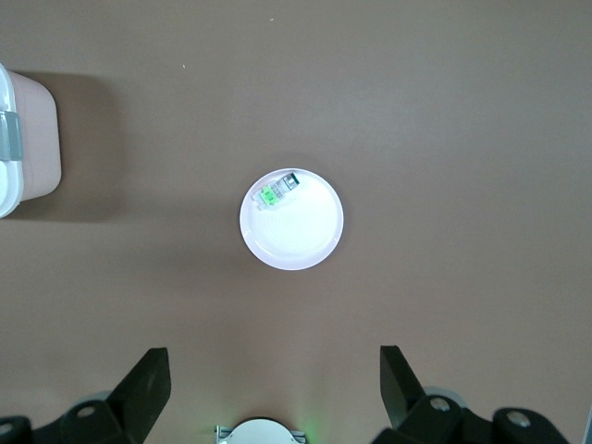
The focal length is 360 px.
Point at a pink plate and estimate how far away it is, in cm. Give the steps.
Position in the image: (306, 235)
Endpoints: (240, 219), (343, 219)
Size in pixels = 343 - 240 = 103 px
Physical size ≈ 18.6 cm
Depth = focal length * physical size / size in pixels = 360 * 18.6 / 103 = 65.0 cm
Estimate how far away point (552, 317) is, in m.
0.693
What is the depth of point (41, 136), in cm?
56.1
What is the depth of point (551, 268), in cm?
67.4
